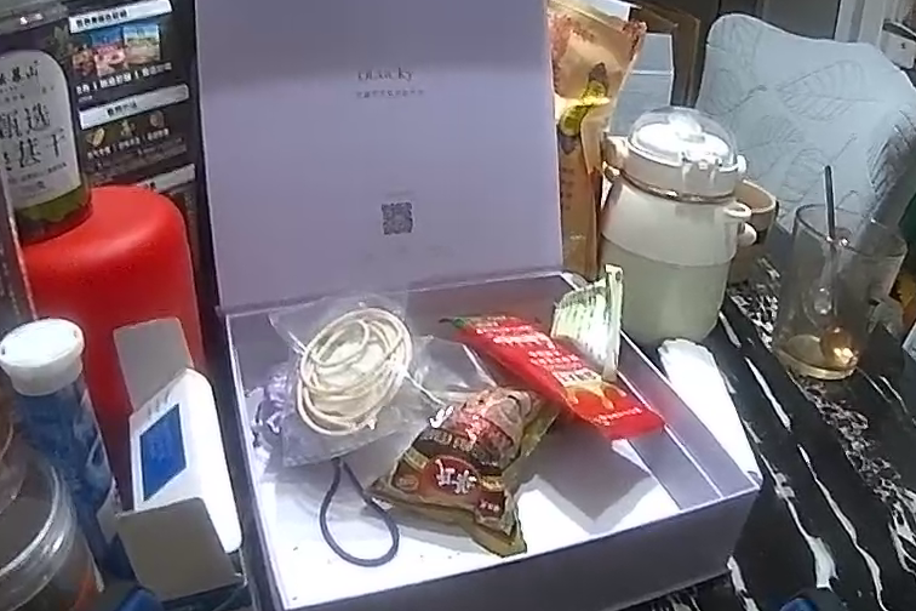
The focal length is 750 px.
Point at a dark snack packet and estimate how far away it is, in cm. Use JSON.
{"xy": [456, 474], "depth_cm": 35.4}
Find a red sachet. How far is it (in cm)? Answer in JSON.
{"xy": [524, 348], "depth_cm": 41.5}
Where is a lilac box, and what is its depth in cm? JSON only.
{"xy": [376, 102], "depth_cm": 42.4}
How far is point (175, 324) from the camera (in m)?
0.310
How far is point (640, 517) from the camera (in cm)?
38.6
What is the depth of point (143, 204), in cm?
32.7
